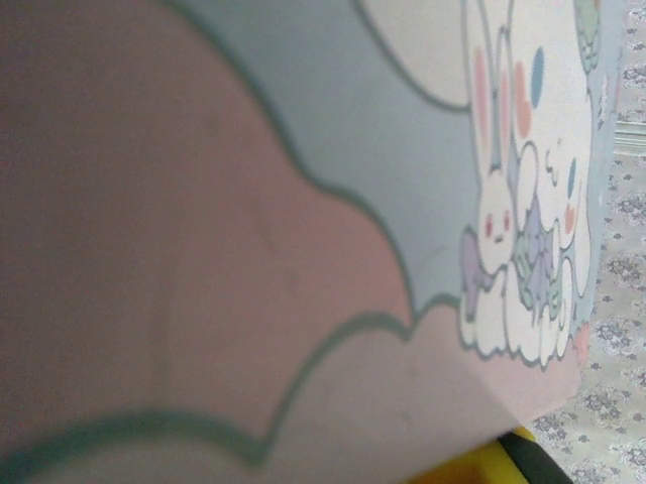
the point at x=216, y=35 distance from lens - 1.9 inches
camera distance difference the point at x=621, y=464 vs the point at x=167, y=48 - 21.5 inches
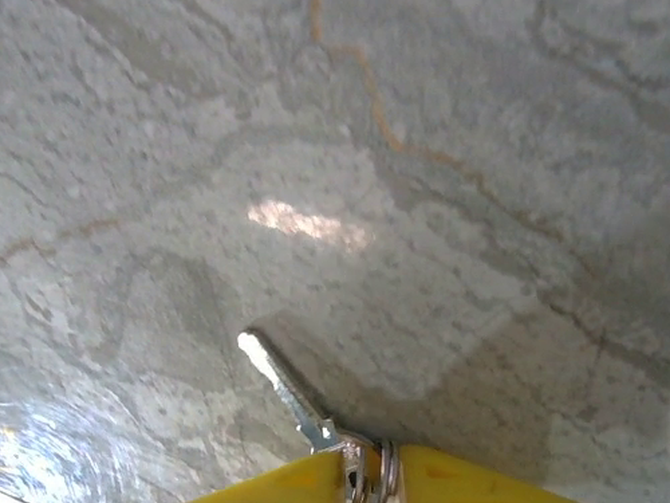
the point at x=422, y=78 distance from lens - 2.7 inches
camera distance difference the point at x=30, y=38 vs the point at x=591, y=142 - 1.0 inches
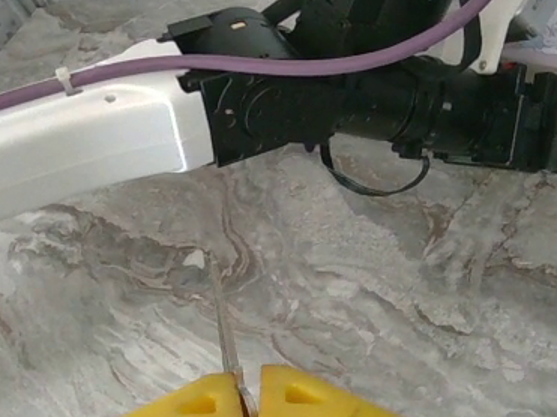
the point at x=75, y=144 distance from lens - 10.9 inches
